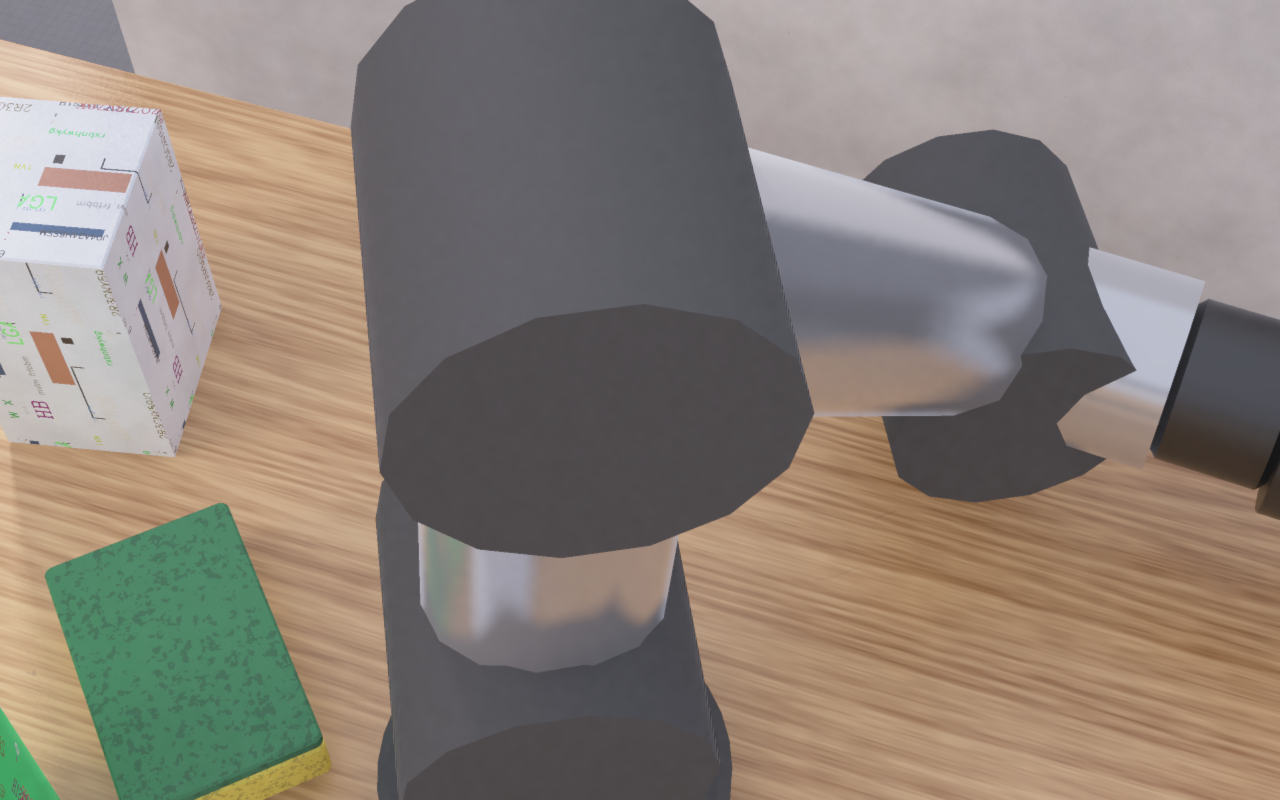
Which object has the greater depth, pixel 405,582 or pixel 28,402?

pixel 28,402

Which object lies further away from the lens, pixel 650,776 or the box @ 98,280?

the box @ 98,280

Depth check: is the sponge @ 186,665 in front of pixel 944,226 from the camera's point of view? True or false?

false

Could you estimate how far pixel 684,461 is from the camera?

about 410 mm

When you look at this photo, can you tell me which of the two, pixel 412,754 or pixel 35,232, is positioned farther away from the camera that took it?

pixel 35,232

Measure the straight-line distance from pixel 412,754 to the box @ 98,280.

about 238 mm

